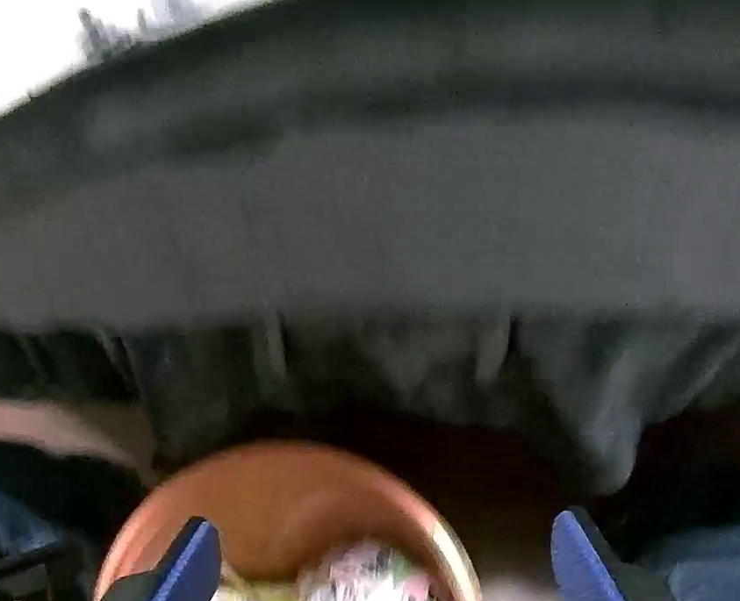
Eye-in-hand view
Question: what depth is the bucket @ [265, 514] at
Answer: Around 34 cm

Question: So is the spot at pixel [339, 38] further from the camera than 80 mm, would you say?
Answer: Yes

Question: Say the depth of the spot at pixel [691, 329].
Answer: Around 18 cm

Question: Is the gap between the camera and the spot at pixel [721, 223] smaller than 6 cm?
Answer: No

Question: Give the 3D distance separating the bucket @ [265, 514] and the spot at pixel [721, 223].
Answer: Around 32 cm

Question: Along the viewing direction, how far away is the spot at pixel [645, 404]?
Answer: Around 22 cm

